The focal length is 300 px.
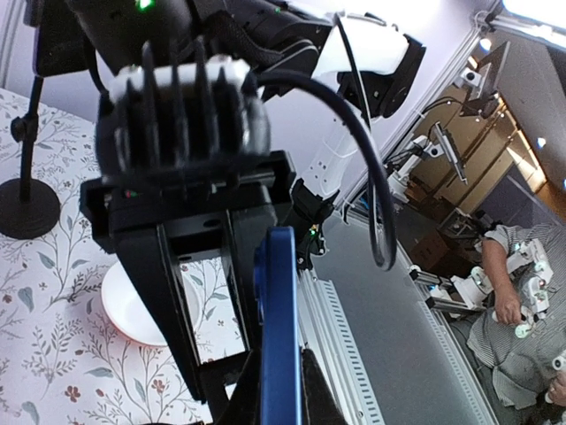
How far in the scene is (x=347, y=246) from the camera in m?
0.773

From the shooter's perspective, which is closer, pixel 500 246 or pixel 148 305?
pixel 148 305

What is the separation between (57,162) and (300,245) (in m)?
0.498

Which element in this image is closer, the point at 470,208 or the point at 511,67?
the point at 511,67

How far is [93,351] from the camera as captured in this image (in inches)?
10.17

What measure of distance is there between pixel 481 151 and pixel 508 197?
3.557 ft

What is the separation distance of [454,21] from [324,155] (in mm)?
572

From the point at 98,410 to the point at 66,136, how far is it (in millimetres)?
495

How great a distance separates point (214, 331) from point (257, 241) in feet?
0.995

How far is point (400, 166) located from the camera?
4.654 ft

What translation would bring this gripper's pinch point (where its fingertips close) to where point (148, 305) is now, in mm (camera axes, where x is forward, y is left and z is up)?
(13, 52, 14)

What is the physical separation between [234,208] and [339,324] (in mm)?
463

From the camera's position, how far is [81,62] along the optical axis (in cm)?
22.8

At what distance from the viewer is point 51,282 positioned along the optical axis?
0.283 m

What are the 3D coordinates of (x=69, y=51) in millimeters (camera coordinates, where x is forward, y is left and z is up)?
(207, 196, 146)

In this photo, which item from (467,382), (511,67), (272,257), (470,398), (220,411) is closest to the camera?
(272,257)

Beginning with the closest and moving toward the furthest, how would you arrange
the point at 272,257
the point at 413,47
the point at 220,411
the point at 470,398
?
the point at 272,257
the point at 220,411
the point at 413,47
the point at 470,398

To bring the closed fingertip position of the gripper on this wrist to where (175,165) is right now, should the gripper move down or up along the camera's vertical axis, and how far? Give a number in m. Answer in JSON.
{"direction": "up", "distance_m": 0.059}

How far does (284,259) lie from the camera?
0.252ft

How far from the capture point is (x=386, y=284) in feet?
2.391

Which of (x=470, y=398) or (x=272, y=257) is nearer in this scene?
(x=272, y=257)

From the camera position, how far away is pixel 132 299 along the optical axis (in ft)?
1.055

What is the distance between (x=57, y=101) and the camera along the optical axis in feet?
1.795

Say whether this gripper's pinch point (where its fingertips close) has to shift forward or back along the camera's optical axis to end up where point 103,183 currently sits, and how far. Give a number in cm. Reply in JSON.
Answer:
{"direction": "forward", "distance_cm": 2.3}

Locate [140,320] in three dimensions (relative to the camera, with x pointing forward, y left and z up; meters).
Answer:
(0.315, 0.166, -0.132)

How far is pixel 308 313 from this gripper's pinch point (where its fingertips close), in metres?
0.430

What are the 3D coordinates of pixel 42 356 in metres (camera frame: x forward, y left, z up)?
(0.216, 0.244, -0.151)
